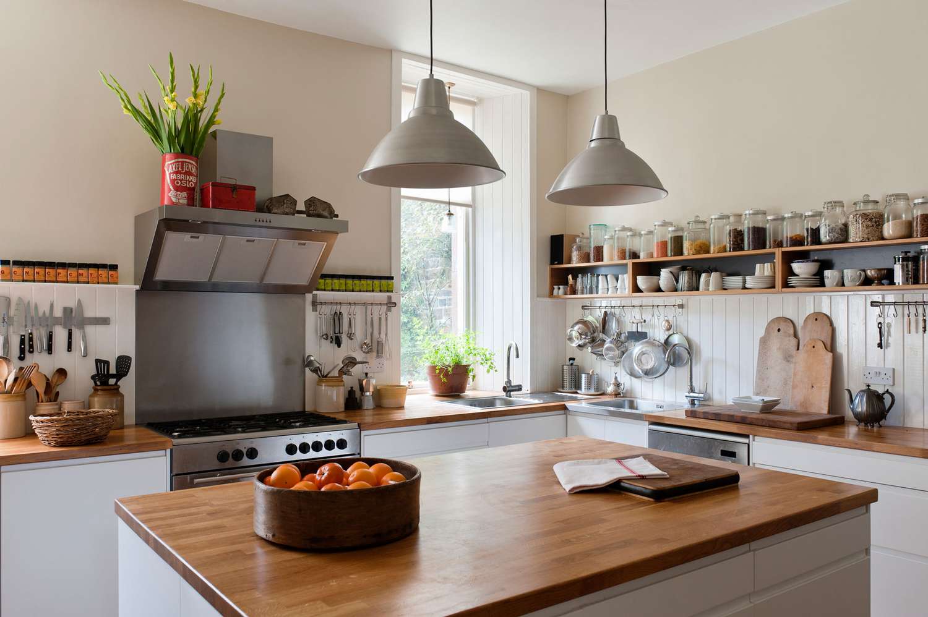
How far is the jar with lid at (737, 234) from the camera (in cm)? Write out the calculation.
Endpoints: (736, 213), (736, 251)
Actual span ~ 22.3 cm
Span in pixels = 251 - 213 = 38 px
Focal length ~ 690 px
Depth = focal length * actual span / span in pixels = 690 * 22.3 / 38 = 404.9 cm
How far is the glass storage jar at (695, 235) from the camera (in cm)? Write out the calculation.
Endpoints: (697, 216), (698, 254)
Actual span ~ 24.0 cm
Span in pixels = sqrt((698 - 697)**2 + (254 - 216)**2) = 38 px
Depth = focal length * actual span / span in pixels = 690 * 24.0 / 38 = 435.8 cm
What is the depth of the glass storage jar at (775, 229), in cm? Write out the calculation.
Endpoints: (774, 214), (774, 248)
Actual span ~ 19.3 cm
Span in pixels = 248 - 214 = 34 px
Depth = focal length * actual span / span in pixels = 690 * 19.3 / 34 = 391.7 cm
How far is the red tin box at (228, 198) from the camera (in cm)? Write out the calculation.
Endpoints: (200, 193), (256, 198)
Actual span ~ 27.7 cm
Span in pixels = sqrt((256 - 200)**2 + (198 - 193)**2) = 56 px
Depth = focal length * actual span / span in pixels = 690 * 27.7 / 56 = 341.3 cm
